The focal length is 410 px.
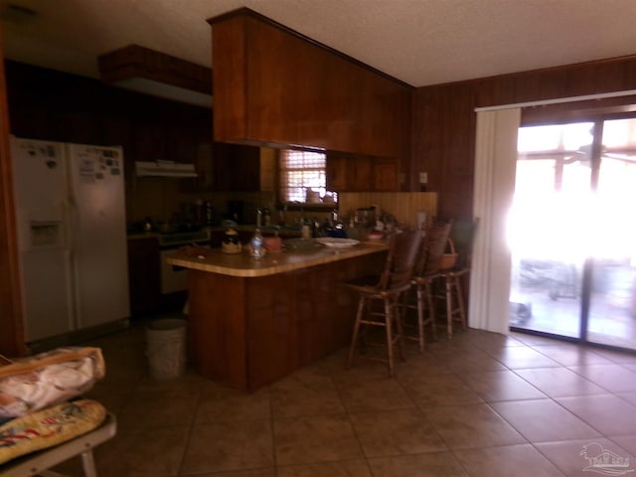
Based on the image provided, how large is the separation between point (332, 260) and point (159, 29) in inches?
81.1

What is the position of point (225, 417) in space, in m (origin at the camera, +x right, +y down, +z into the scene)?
(-0.57, 1.09, 2.48)

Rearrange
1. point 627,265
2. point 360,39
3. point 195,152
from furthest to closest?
point 195,152 → point 627,265 → point 360,39

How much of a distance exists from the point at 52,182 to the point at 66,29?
4.06ft

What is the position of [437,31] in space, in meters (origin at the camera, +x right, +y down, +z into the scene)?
(0.84, -1.46, 2.87)

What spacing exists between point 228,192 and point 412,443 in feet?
15.0

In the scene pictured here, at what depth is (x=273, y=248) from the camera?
319 cm

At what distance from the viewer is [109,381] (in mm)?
2971

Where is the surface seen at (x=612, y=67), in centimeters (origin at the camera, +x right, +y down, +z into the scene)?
(251, -146, 348)

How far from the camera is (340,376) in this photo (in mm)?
3066

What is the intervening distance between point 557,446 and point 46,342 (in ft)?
12.7

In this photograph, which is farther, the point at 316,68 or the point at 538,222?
the point at 538,222

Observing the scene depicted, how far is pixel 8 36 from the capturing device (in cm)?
306

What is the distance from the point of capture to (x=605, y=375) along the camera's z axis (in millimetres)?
3160

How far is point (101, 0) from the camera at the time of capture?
248 cm

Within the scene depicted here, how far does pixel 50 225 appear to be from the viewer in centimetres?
347

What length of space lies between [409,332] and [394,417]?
1.59 m

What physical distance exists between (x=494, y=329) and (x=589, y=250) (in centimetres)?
114

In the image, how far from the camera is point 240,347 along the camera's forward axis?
2.72m

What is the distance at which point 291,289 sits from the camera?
9.91ft

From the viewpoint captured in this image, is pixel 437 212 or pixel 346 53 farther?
pixel 437 212

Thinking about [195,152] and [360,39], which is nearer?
[360,39]

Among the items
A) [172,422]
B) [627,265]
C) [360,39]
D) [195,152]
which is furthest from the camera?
[195,152]
